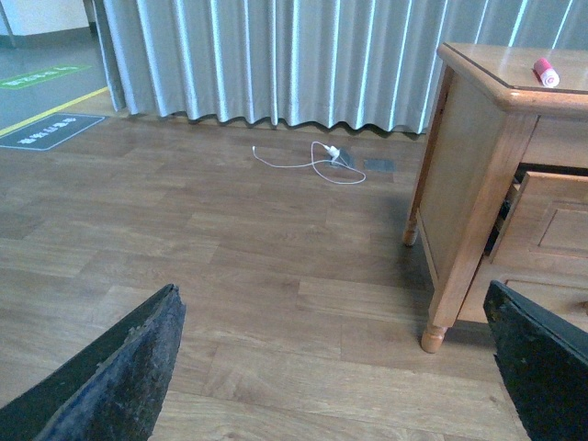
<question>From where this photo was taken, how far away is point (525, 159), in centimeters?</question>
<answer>47.3cm</answer>
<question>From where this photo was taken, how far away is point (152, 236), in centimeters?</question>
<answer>102.0cm</answer>
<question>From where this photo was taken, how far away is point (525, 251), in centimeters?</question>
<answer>54.9cm</answer>
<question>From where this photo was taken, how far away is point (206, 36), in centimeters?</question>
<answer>156.2cm</answer>
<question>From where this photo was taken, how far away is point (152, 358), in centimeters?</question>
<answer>8.1cm</answer>
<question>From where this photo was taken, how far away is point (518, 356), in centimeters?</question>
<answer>8.4cm</answer>
